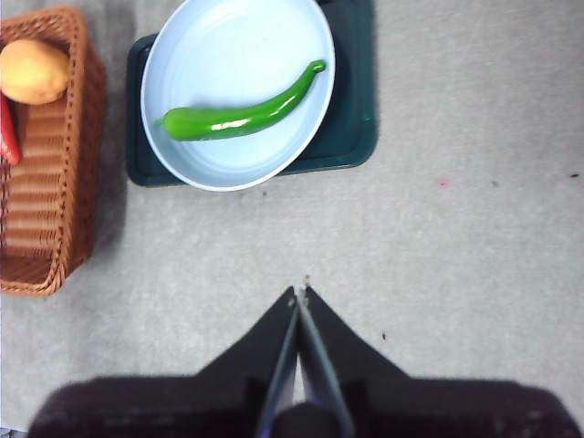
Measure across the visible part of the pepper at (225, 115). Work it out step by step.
Physical span ≈ 13.8 cm
Edge pixels: (169, 135), (308, 88)
Span in the image = √((308 − 169)² + (135 − 88)²) = 147 px
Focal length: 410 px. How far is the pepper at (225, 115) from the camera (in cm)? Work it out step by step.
Distance from the camera = focal length × physical span / span in the image = 410 × 13.8 / 147 = 38.5 cm
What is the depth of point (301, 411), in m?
0.077
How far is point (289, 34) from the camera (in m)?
0.376
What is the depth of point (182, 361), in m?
0.408
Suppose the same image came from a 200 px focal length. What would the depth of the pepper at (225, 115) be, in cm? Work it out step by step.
Distance from the camera = focal length × physical span / span in the image = 200 × 13.8 / 147 = 18.8 cm
